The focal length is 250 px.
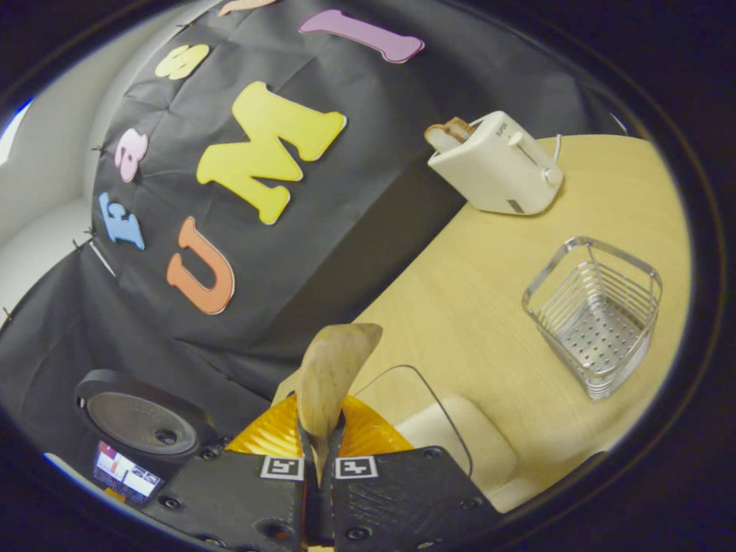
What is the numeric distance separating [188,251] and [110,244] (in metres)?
0.510

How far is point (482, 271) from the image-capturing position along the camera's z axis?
410 millimetres

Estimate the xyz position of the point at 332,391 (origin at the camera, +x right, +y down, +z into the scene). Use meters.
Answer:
(-0.012, 0.052, 0.090)

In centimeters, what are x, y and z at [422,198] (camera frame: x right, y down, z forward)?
(13.8, -21.0, 57.5)

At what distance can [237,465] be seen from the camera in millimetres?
50

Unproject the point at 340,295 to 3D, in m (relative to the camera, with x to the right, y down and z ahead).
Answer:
(-0.075, 0.060, 0.699)

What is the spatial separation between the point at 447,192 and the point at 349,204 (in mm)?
242

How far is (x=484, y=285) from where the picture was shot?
15.01 inches

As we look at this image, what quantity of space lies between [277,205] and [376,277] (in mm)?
332

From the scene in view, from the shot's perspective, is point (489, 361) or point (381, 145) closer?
point (489, 361)

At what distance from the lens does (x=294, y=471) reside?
0.176ft

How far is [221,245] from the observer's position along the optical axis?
2.078 ft

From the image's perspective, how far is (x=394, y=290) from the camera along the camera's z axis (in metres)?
0.639

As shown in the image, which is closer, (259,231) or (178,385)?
(259,231)

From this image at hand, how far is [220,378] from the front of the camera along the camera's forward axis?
0.876 meters

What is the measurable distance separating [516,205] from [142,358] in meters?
1.351

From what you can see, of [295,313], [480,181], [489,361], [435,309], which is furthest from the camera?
[295,313]

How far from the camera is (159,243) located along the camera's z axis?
630 mm

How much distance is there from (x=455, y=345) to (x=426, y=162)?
44.9 cm

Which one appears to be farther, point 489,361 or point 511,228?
point 511,228

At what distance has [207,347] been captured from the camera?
32.64 inches

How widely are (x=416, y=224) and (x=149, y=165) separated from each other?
837mm

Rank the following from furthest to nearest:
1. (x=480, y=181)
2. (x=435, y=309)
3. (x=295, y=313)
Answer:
1. (x=295, y=313)
2. (x=435, y=309)
3. (x=480, y=181)
